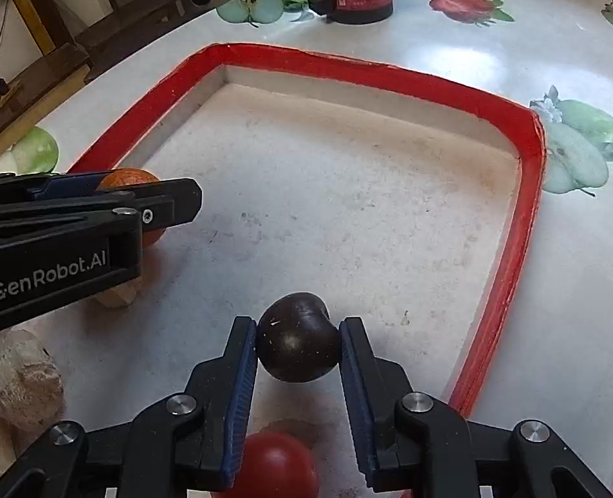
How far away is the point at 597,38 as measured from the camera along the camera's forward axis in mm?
230

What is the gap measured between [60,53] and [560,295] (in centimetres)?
203.3

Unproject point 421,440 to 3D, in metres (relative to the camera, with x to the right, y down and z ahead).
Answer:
(0.023, 0.039, 0.071)

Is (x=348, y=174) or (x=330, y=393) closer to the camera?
(x=330, y=393)

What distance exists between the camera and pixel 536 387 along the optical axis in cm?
12.2

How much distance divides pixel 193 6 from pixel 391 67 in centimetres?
185.9

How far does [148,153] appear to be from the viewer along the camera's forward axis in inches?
8.55

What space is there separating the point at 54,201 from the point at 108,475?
8.0 cm

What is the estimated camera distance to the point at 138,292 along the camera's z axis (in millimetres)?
167

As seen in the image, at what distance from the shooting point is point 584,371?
0.392 feet

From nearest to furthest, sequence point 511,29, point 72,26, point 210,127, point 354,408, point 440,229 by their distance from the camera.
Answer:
point 354,408 → point 440,229 → point 210,127 → point 511,29 → point 72,26

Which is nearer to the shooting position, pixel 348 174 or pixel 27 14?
pixel 348 174

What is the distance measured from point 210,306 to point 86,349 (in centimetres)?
6.3

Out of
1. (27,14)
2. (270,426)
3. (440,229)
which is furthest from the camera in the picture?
(27,14)

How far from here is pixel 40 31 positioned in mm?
1348

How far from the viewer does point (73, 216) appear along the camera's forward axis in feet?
0.301

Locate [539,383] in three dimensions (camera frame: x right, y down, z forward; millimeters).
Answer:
(86, 51, 122)

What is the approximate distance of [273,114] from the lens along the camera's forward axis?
0.712 ft

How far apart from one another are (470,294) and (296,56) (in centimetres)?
15.5

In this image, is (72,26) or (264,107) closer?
(264,107)

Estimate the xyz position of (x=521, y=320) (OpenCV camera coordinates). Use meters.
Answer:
(0.083, 0.029, 0.136)

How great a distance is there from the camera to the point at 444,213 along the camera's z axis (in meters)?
0.165

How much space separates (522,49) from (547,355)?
218 millimetres
